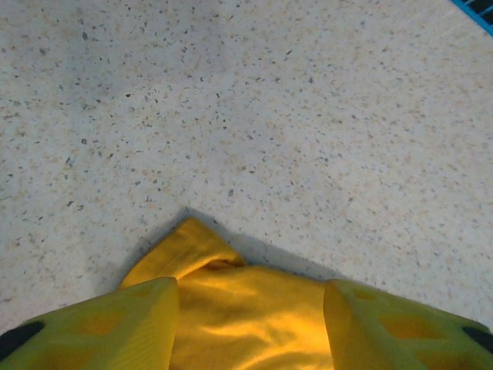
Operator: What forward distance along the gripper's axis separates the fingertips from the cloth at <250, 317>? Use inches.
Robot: About 2.5 inches.
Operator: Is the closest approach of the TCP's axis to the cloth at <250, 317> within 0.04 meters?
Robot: No
